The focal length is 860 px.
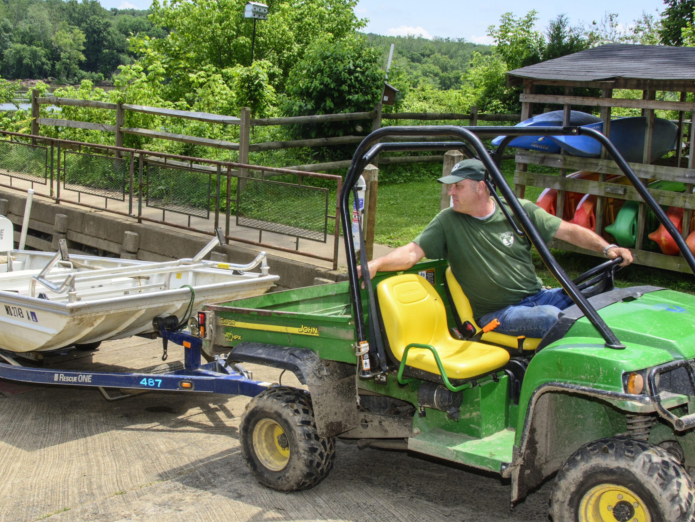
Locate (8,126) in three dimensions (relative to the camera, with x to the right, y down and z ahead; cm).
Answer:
(-844, -336, 2081)

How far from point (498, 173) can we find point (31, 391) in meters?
5.23

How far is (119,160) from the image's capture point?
12855mm

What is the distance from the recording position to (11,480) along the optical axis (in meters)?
5.47

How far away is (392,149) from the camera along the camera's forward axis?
5.00m

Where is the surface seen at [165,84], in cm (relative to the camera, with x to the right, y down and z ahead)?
(-588, -570, 2753)

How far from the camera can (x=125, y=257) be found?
38.1ft

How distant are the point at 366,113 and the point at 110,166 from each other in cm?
562

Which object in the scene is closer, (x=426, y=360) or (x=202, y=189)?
(x=426, y=360)

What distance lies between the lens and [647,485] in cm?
386

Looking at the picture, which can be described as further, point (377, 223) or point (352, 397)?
point (377, 223)

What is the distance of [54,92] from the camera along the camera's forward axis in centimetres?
1957

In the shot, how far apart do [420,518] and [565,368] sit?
4.45 ft

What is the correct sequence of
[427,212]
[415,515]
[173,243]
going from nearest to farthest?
[415,515]
[173,243]
[427,212]

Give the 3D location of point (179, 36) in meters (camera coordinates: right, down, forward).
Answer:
(-5.77, -7.70, 29.24)

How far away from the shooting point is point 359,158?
4753 millimetres

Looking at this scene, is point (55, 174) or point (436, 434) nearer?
point (436, 434)

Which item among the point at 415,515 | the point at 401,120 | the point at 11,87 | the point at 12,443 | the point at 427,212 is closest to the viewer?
the point at 415,515

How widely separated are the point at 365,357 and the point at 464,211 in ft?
3.49

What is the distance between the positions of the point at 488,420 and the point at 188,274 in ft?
11.9

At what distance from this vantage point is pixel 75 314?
6.29 meters

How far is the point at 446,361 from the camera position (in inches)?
181

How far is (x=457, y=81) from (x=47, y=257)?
214 feet
